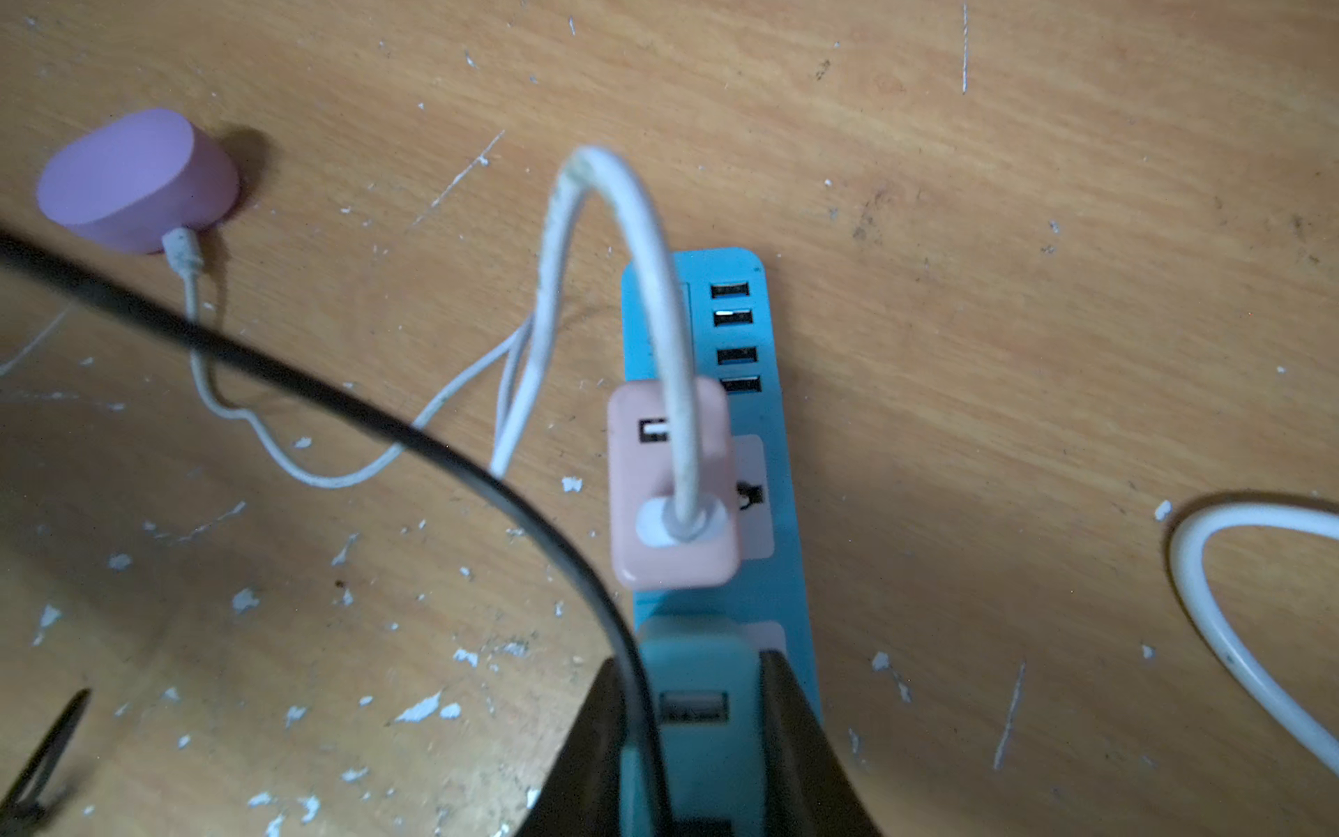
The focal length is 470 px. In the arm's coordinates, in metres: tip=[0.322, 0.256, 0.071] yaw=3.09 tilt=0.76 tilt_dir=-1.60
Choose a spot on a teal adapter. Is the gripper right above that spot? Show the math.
Teal adapter: pixel (693, 731)
Where the gripper would land: (681, 681)
Error right in the picture ~ 0.002 m
Error up in the picture ~ -0.004 m
Picture right, in the arm's axes = (cos(yaw), sin(yaw)) = (cos(3.09), sin(3.09)) = (-0.999, 0.052)
Picture up, in the arm's axes = (-sin(yaw), cos(yaw)) = (-0.052, -0.999)
Move = error right * picture right + error up * picture up = 0.002 * (-0.999, 0.052) + (-0.004) * (-0.052, -0.999) = (-0.002, 0.004) m
Goal = tip + move = (0.322, 0.256) + (-0.002, 0.004) = (0.320, 0.260) m
Distance to move = sqrt((-0.002)**2 + 0.004**2) = 0.004 m
Lined up (within 0.02 m)? 0.004 < 0.02, so yes
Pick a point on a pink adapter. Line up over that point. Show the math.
Pink adapter: pixel (653, 464)
Where the gripper would land: (681, 681)
Error right in the picture ~ -0.005 m
Error up in the picture ~ 0.038 m
Picture right, in the arm's axes = (cos(yaw), sin(yaw)) = (cos(3.09), sin(3.09)) = (-0.999, 0.052)
Picture up, in the arm's axes = (-sin(yaw), cos(yaw)) = (-0.052, -0.999)
Move = error right * picture right + error up * picture up = -0.005 * (-0.999, 0.052) + 0.038 * (-0.052, -0.999) = (0.003, -0.038) m
Goal = tip + move = (0.322, 0.256) + (0.003, -0.038) = (0.325, 0.218) m
Distance to move = sqrt(0.003**2 + (-0.038)**2) = 0.038 m
Lined up to begin with (within 0.02 m)? 0.038 >= 0.02, so no
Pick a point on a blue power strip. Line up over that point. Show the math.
Blue power strip: pixel (769, 405)
Where the gripper would land: (681, 681)
Error right in the picture ~ 0.026 m
Error up in the picture ~ 0.064 m
Picture right, in the arm's axes = (cos(yaw), sin(yaw)) = (cos(3.09), sin(3.09)) = (-0.999, 0.052)
Picture up, in the arm's axes = (-sin(yaw), cos(yaw)) = (-0.052, -0.999)
Move = error right * picture right + error up * picture up = 0.026 * (-0.999, 0.052) + 0.064 * (-0.052, -0.999) = (-0.029, -0.063) m
Goal = tip + move = (0.322, 0.256) + (-0.029, -0.063) = (0.293, 0.193) m
Distance to move = sqrt((-0.029)**2 + (-0.063)**2) = 0.069 m
Lined up to begin with (within 0.02 m)? 0.069 >= 0.02, so no
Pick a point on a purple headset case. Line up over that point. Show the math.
Purple headset case: pixel (139, 181)
Where the gripper would land: (681, 681)
Error right in the picture ~ -0.210 m
Error up in the picture ~ 0.150 m
Picture right, in the arm's axes = (cos(yaw), sin(yaw)) = (cos(3.09), sin(3.09)) = (-0.999, 0.052)
Picture up, in the arm's axes = (-sin(yaw), cos(yaw)) = (-0.052, -0.999)
Move = error right * picture right + error up * picture up = -0.210 * (-0.999, 0.052) + 0.150 * (-0.052, -0.999) = (0.202, -0.161) m
Goal = tip + move = (0.322, 0.256) + (0.202, -0.161) = (0.524, 0.095) m
Distance to move = sqrt(0.202**2 + (-0.161)**2) = 0.258 m
Lined up to begin with (within 0.02 m)? 0.258 >= 0.02, so no
